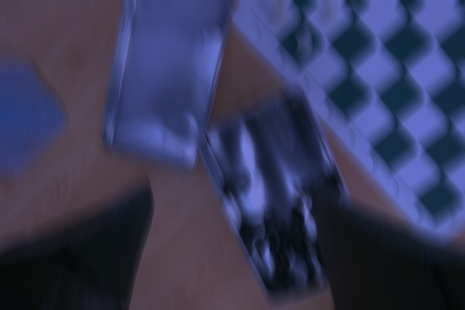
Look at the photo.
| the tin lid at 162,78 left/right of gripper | left |
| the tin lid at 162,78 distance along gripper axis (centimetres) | 18.9 |
